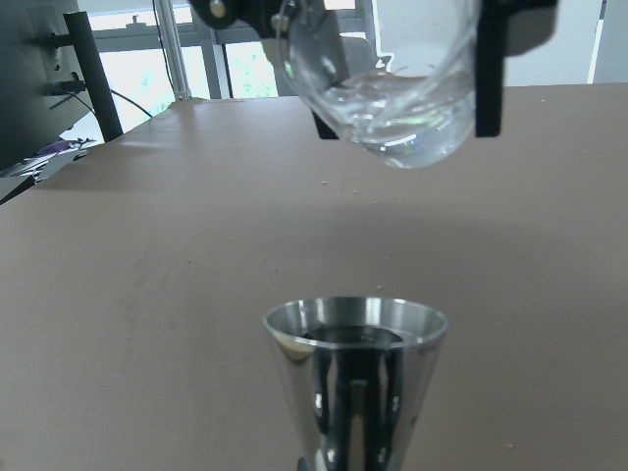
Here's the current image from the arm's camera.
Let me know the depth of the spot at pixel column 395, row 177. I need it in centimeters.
62.9

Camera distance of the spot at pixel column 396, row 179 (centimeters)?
62.2

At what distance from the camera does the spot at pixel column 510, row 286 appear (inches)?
15.5

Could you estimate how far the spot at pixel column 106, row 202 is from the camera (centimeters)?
62.9

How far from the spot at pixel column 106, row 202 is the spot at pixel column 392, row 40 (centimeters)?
59.1

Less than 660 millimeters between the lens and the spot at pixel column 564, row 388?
yes

